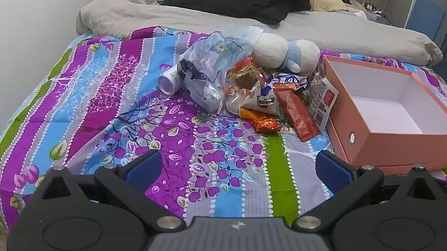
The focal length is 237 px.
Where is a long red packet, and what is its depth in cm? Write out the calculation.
Position in the image: (299, 114)
Edge pixels: (284, 116), (305, 104)
Size in the image = √((305 - 284)² + (116 - 104)²) = 24 px
Real size ≈ 5.5 cm
Depth = focal length × real size / size in the image = 237 × 5.5 / 24 = 54.3 cm
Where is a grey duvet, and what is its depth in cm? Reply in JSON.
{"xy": [183, 19], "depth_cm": 84.9}
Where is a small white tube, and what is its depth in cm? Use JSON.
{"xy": [169, 84], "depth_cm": 55.3}
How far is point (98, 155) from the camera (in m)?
0.358
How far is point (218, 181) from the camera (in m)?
0.379
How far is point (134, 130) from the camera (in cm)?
43.4
